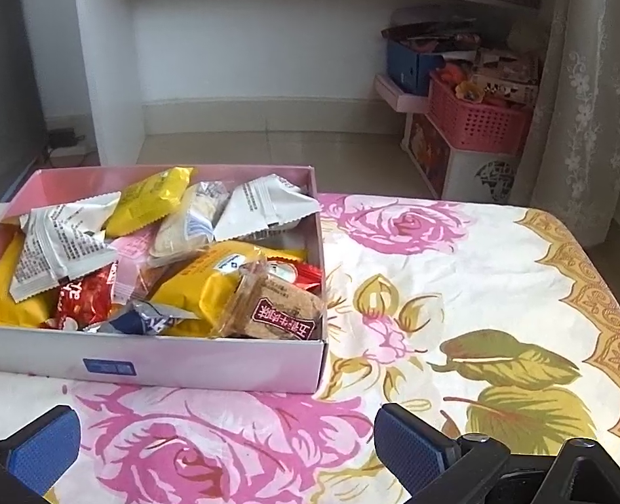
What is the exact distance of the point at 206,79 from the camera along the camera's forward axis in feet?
3.96

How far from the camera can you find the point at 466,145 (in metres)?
0.96

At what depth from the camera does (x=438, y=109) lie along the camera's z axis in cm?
103.2

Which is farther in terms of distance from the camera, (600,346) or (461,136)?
(461,136)

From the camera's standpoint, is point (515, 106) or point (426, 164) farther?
point (426, 164)

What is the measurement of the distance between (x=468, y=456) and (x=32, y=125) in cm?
120.3

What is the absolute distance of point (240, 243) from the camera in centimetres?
33.0

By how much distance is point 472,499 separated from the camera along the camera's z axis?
70 millimetres

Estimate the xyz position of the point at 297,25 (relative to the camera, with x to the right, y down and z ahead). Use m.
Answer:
(-0.015, -0.571, 1.145)

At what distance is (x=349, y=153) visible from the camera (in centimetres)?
125.0

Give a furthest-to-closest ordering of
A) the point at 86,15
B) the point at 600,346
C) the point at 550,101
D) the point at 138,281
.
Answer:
the point at 550,101
the point at 86,15
the point at 600,346
the point at 138,281

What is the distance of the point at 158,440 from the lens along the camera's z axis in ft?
0.82

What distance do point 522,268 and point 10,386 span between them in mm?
415

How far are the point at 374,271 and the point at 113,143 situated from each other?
73.8 centimetres

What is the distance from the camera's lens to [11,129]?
905mm

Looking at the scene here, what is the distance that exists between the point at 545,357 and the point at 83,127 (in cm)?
118.8

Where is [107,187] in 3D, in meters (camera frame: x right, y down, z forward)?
(-0.179, -0.060, 0.409)

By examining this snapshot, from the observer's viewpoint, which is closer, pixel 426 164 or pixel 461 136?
pixel 461 136

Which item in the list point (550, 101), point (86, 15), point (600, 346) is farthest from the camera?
point (550, 101)

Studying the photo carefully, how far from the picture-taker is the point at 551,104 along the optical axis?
78.3cm

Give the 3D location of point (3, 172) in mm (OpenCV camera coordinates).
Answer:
(-635, -182, 876)

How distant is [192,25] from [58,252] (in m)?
1.01

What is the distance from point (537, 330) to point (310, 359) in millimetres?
196
